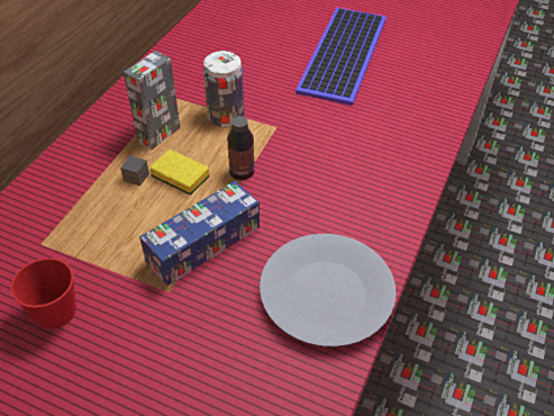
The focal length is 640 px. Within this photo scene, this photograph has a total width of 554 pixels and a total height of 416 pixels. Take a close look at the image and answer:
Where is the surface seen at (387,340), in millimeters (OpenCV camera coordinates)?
(349, 419, 2016)

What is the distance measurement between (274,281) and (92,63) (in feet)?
3.029

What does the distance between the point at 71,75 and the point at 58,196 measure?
0.524 metres

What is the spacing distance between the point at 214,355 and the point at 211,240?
196 millimetres

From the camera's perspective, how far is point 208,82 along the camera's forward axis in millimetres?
1256

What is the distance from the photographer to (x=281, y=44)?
153.9 centimetres

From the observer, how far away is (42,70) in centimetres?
150.7

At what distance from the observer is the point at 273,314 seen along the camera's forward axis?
1.007 m

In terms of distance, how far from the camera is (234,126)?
45.17 inches

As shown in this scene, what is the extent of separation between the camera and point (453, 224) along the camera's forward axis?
234.2 centimetres

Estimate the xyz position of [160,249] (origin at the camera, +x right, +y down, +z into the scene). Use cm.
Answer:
(-18.8, 6.6, 103.1)

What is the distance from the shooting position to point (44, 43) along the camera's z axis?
148.5 cm

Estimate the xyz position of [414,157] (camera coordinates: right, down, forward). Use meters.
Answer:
(0.275, -0.100, 1.278)

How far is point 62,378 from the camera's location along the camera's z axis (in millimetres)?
953

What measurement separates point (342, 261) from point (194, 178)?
32.1cm

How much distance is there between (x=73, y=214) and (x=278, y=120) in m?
0.457

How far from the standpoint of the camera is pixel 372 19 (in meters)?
1.585

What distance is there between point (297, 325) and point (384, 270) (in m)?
0.180
